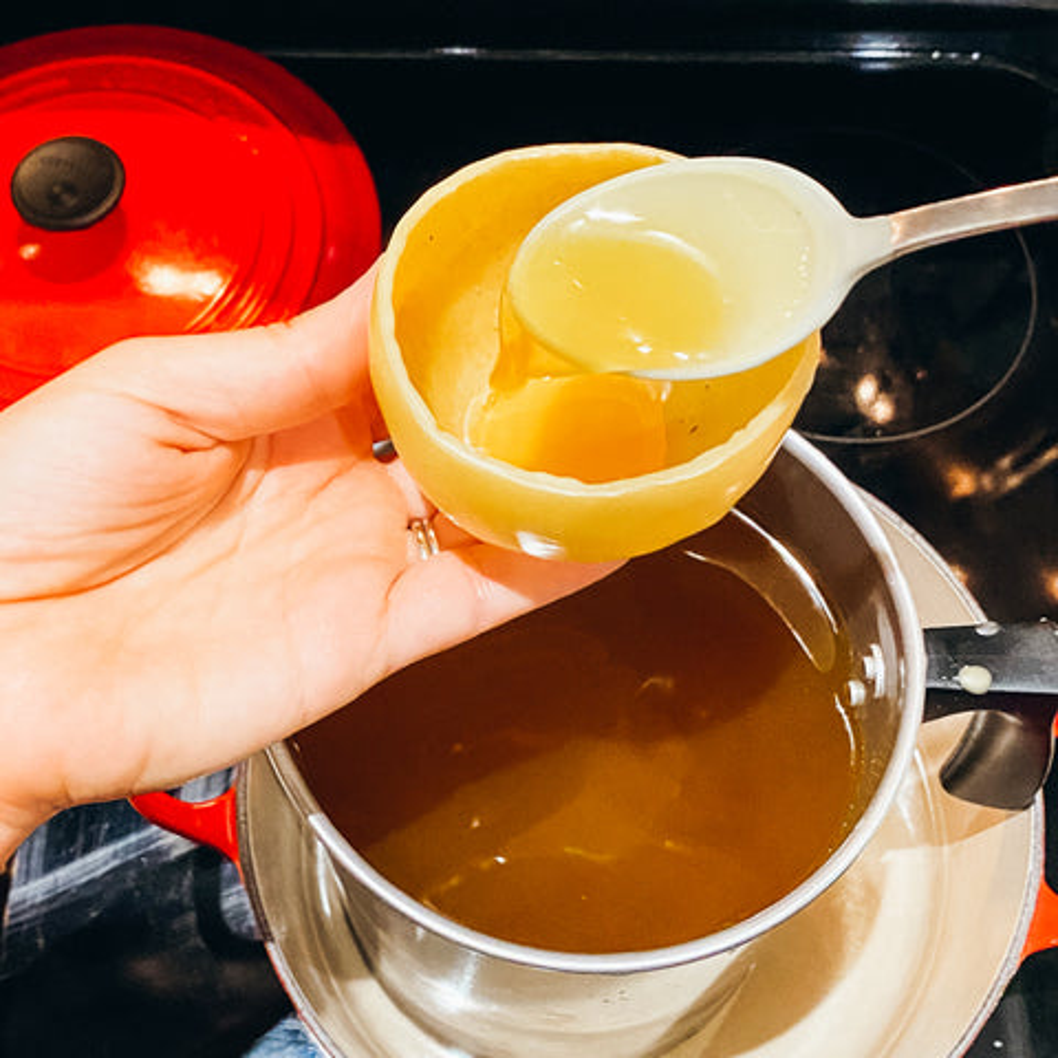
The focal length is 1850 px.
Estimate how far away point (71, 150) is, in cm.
73.5
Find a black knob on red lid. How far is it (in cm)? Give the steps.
Location: (67, 184)
Endpoints: (12, 199), (124, 168)
Span in the image = √((124 − 12)² + (199 − 168)²) = 116 px
Physical span ≈ 4.6 cm
Depth = focal length × physical span ÷ span in the image = 1850 × 4.6 ÷ 116 = 73.4 cm
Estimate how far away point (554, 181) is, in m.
0.606
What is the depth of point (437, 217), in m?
0.592
